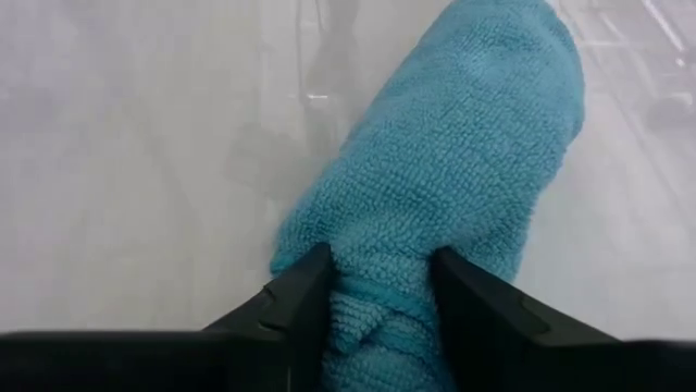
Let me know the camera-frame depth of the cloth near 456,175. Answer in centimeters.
about 10.0cm
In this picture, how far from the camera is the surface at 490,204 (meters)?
about 0.102m
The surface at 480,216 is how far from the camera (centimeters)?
about 10.1cm
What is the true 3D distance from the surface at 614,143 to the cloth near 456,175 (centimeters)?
about 11.5cm
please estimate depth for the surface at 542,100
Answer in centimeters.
about 11.7cm
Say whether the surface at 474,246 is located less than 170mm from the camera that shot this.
yes
